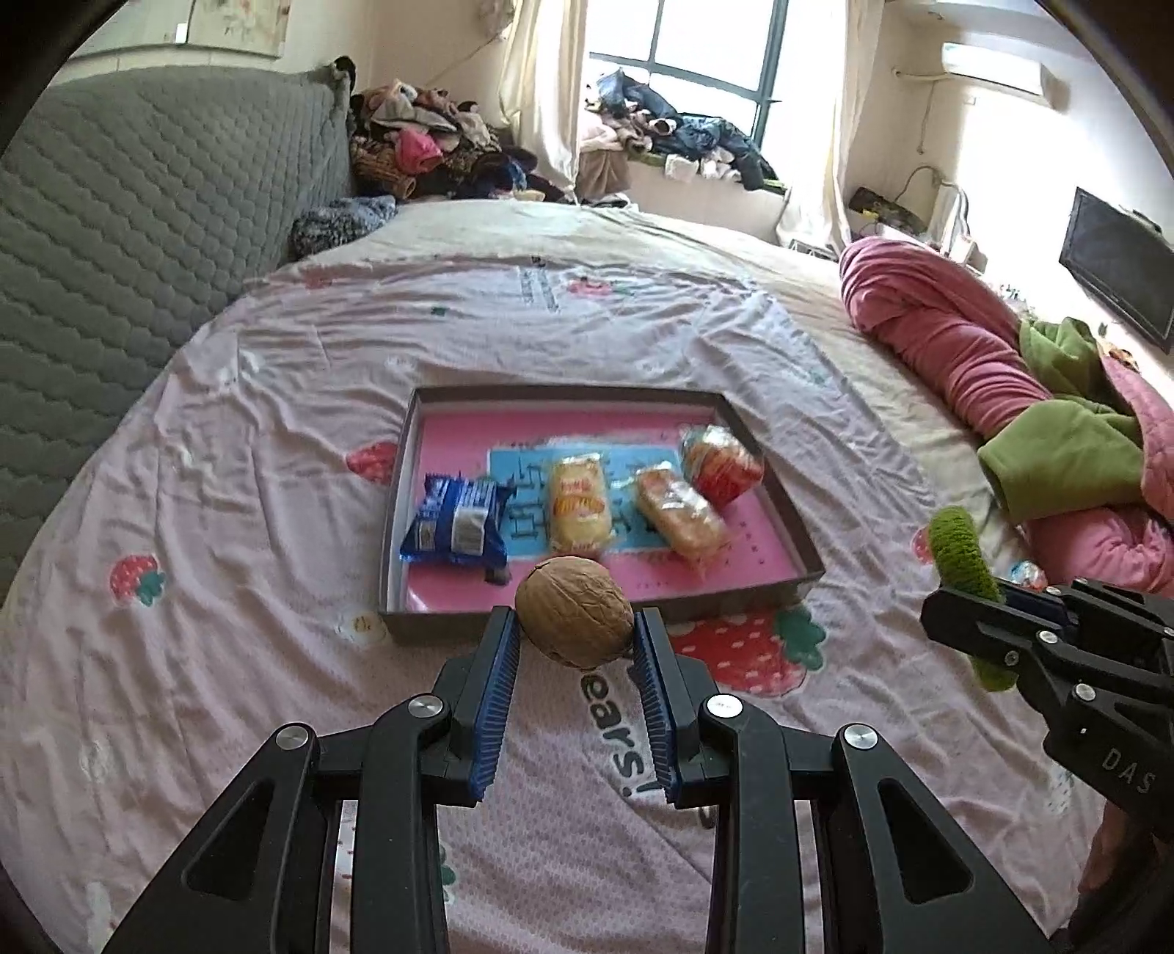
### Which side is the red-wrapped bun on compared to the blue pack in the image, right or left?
right

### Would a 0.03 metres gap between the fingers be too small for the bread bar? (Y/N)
Y.

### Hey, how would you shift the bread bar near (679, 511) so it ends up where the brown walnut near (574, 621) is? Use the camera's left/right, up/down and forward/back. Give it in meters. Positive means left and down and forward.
(0.074, 0.024, -0.213)

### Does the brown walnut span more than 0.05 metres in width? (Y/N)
N.

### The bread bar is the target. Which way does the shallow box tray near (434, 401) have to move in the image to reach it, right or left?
right

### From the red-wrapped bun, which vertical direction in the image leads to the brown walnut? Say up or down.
down

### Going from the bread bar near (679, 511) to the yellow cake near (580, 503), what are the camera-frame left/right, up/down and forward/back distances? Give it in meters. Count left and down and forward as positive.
(0.072, -0.005, -0.007)

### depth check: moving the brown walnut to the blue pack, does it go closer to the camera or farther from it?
farther

